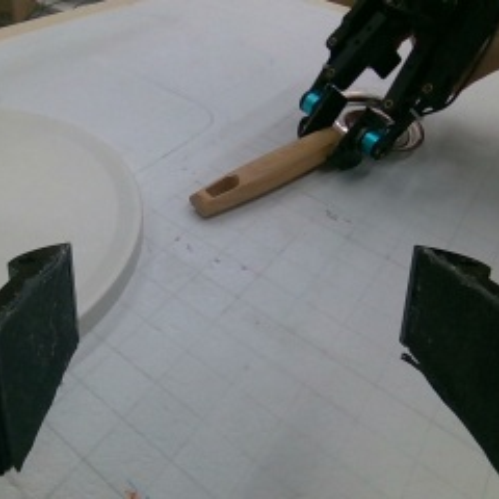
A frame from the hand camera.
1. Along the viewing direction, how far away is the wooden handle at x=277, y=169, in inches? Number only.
10.7
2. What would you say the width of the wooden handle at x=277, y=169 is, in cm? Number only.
2.1
